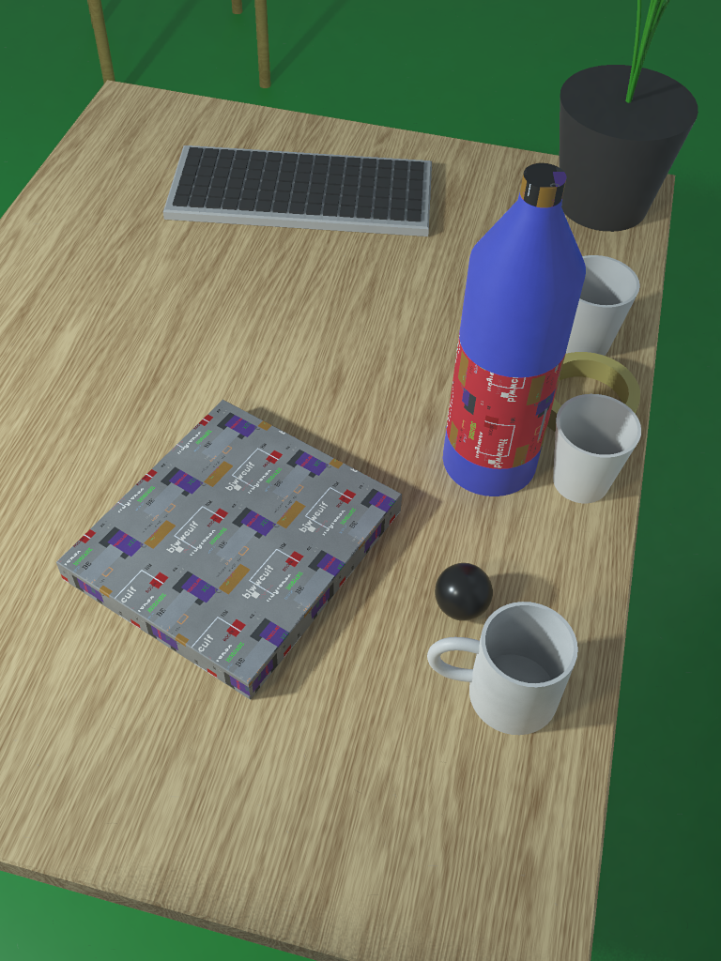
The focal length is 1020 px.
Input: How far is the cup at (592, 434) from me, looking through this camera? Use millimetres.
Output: 925 mm.
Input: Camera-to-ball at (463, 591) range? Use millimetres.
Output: 809 mm.
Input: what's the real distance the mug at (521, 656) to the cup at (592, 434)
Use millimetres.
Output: 228 mm.
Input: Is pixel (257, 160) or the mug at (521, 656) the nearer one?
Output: The mug at (521, 656).
